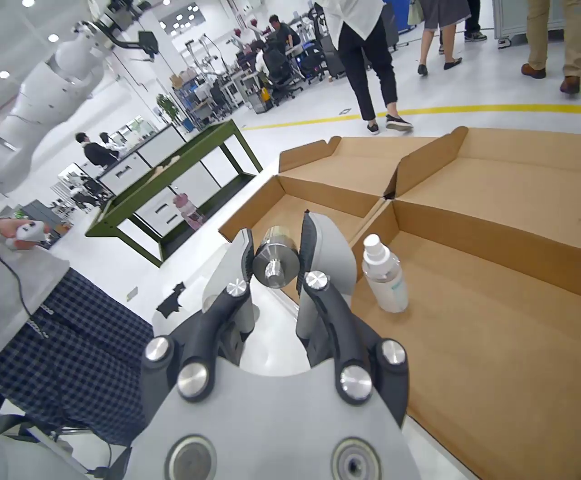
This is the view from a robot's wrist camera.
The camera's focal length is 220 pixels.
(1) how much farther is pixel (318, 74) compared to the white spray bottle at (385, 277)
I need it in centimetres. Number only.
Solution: 346.1
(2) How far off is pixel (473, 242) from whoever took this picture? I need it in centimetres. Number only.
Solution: 25.7
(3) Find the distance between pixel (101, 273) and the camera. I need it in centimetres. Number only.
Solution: 263.7
